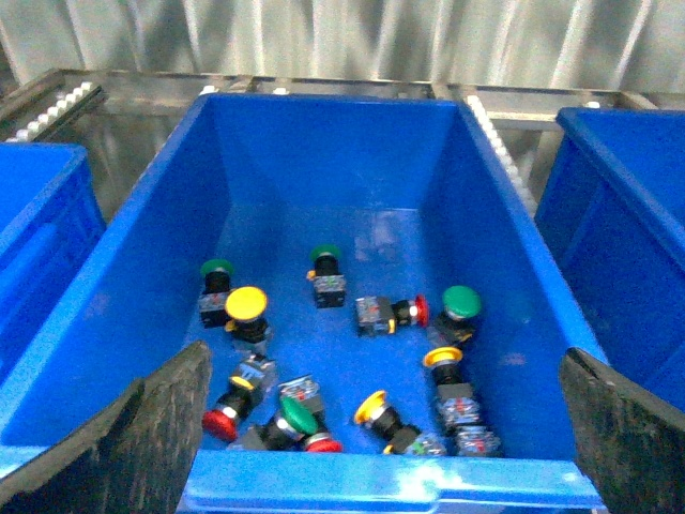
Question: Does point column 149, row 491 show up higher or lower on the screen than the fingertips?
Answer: lower

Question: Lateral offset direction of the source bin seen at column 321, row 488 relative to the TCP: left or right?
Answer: left

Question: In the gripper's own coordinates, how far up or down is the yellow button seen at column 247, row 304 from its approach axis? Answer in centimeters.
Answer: down: 17.9 centimeters

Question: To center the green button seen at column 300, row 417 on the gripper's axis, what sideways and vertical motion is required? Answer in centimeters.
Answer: left: 4.2 centimeters, then down: 20.7 centimeters

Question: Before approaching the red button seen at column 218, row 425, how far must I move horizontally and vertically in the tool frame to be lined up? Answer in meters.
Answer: left: 0.110 meters, then down: 0.219 meters

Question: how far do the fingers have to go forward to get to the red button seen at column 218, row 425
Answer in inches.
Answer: 6.3 inches

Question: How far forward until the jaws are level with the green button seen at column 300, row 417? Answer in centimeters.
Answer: 15.7 centimeters

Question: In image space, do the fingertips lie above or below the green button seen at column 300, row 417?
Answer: above

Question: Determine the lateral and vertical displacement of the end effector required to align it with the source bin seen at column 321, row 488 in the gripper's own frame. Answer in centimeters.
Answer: left: 1.8 centimeters, then down: 11.8 centimeters

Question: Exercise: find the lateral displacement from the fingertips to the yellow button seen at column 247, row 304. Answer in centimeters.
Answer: left: 10.3 centimeters

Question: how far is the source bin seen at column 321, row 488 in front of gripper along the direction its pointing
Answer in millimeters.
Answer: 41 millimeters

